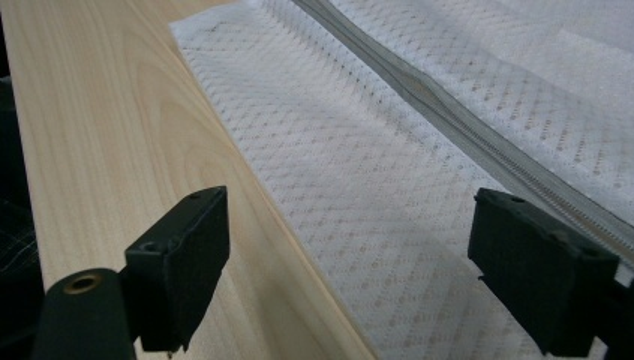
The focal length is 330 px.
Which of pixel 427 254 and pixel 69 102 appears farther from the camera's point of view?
pixel 69 102

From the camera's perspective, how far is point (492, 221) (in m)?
0.082

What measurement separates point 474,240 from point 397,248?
0.030m

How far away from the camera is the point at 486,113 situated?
0.441ft

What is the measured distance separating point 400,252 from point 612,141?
0.092 m

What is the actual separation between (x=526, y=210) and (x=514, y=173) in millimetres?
58

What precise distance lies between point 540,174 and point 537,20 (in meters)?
0.119

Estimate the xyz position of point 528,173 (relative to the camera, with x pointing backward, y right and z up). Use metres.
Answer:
(-0.124, 0.081, 0.003)

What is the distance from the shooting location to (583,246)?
6.1 centimetres

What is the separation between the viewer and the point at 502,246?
7.8 centimetres

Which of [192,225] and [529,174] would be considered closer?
[192,225]

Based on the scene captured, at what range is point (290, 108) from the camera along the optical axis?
0.160 metres

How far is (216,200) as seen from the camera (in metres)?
0.085

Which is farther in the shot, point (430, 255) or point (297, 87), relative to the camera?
point (297, 87)

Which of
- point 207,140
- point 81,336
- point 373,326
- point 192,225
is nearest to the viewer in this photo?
point 81,336

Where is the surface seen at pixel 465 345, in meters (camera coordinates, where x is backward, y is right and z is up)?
(-0.098, 0.045, -0.050)

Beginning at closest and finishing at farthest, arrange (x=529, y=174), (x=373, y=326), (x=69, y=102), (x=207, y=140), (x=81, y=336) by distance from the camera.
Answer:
(x=81, y=336) < (x=373, y=326) < (x=529, y=174) < (x=207, y=140) < (x=69, y=102)

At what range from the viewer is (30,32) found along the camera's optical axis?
0.718ft

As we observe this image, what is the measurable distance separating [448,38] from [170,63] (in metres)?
0.153

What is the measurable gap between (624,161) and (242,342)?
147 millimetres

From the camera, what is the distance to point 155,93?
0.174 metres

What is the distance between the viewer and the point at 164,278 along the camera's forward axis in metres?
0.060

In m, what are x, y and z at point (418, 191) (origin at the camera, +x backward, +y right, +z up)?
(-0.129, 0.040, -0.004)
